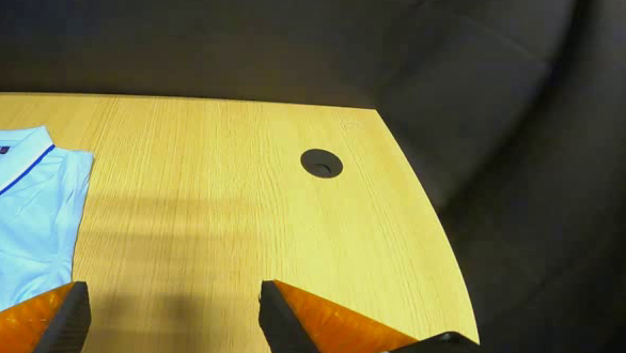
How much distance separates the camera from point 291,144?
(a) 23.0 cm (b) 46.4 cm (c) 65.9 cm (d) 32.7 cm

b

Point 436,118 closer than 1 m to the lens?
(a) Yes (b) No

a

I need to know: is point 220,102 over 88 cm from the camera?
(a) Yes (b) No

b

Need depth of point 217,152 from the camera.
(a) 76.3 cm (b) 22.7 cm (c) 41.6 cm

c

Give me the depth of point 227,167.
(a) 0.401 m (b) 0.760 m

a

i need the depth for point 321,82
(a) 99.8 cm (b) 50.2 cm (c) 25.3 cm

b

